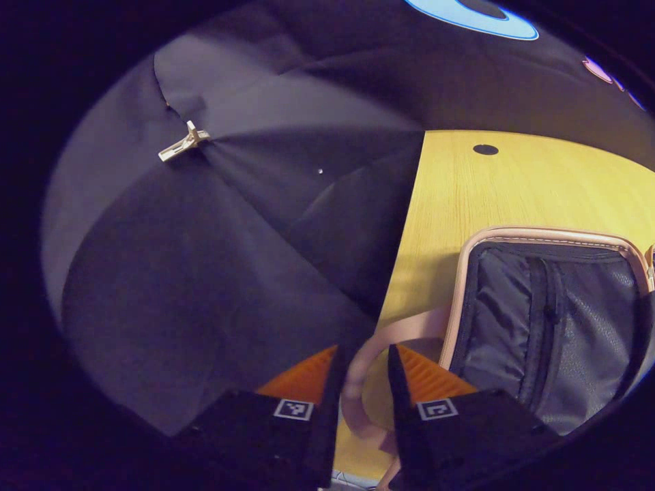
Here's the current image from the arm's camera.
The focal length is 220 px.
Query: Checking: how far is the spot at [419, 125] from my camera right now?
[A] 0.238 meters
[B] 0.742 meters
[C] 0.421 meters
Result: C
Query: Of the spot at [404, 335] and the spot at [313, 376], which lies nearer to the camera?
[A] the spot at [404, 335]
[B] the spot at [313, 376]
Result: B
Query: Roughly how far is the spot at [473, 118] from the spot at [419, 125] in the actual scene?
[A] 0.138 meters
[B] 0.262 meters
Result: A
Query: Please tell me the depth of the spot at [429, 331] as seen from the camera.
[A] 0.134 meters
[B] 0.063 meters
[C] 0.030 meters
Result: A
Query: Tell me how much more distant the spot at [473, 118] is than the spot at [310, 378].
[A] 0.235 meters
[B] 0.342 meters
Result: A
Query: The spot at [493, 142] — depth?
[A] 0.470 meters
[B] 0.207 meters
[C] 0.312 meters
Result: C
